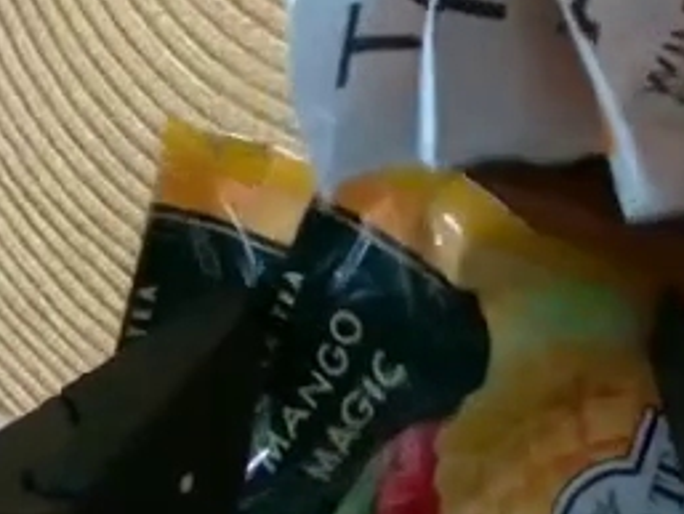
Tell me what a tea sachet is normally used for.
Making a cup of tea
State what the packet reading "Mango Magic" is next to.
It is next to another black and yellow-orange packet, which is on its left.
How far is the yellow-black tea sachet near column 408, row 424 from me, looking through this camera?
0.110 metres
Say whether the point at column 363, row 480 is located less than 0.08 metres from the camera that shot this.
No
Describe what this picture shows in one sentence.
A close-up of shiny black and yellow-orange tea sachets, one labelled "Mango Magic", with other printed packaging around them on a beige ribbed surface.
